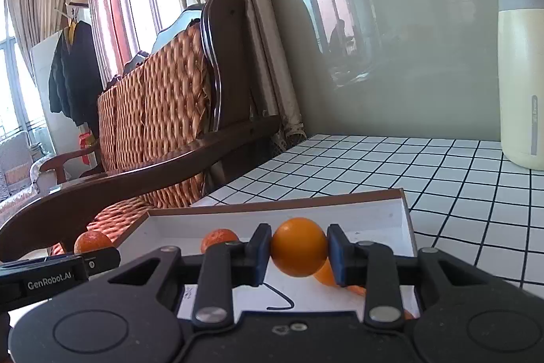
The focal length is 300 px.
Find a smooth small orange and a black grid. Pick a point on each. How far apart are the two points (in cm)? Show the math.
Smooth small orange: pixel (299, 247), depth ~ 12.3 cm
Black grid: pixel (484, 192), depth ~ 30.9 cm
Gap across the image ~ 22.6 cm
Depth gap = 30.9 - 12.3 = 18.6 cm
Total distance = sqrt(gap across the image**2 + depth gap**2) = sqrt(22.6**2 + 18.6**2) = 29.3 cm
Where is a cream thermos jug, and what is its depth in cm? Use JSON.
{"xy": [538, 69], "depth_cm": 26.5}
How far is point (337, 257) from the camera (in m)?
0.102
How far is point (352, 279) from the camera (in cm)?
9.2
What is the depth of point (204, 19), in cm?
61.0
